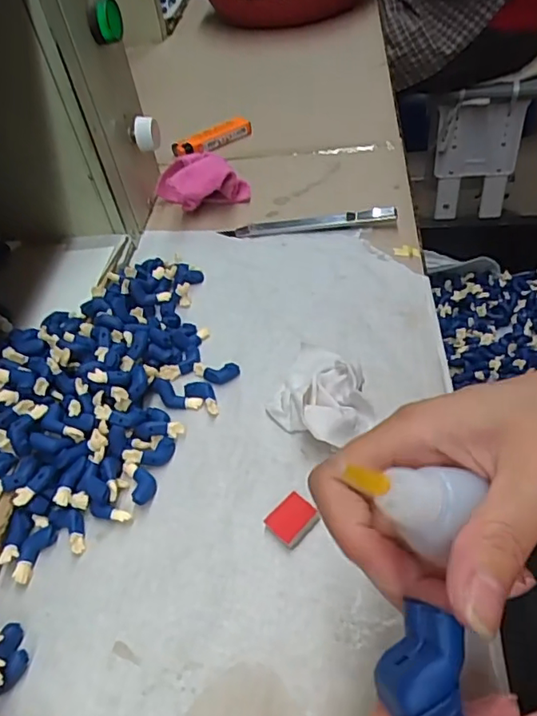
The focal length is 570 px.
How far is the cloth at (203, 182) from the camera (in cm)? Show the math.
Opposite edges: (157, 197), (247, 182)
Real span ≈ 7.6 cm
Apparent span = √((247 - 157)² + (197 - 182)²) = 91 px
Depth = focal length · real span / apparent span = 570 · 7.6 / 91 = 47.6 cm
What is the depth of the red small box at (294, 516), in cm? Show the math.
Opposite edges: (274, 536), (309, 502)
Real span ≈ 2.4 cm
Apparent span = √((309 - 274)² + (536 - 502)²) = 49 px
Depth = focal length · real span / apparent span = 570 · 2.4 / 49 = 27.9 cm
